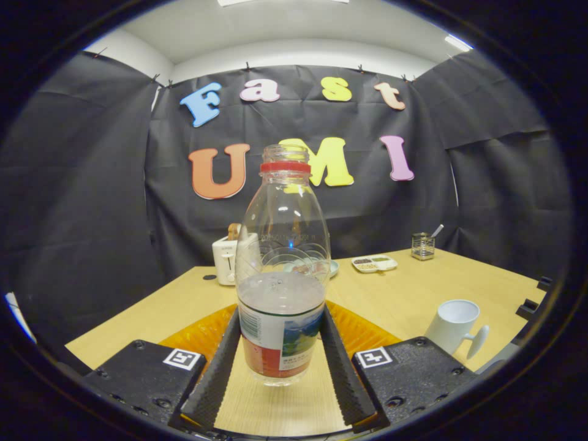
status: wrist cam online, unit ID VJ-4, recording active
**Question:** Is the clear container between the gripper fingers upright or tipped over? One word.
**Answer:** upright

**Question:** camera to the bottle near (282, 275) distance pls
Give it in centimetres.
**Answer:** approximately 10cm

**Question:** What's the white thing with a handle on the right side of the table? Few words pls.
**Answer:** a white mug

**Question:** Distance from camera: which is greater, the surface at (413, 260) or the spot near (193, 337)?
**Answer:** the surface at (413, 260)

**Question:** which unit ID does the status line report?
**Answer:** unit VJ-4

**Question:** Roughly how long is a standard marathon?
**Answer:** A standard marathon is about 42.2 km long.

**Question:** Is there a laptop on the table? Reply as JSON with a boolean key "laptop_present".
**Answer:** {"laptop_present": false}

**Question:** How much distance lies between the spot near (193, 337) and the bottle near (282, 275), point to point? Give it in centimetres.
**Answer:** approximately 7cm

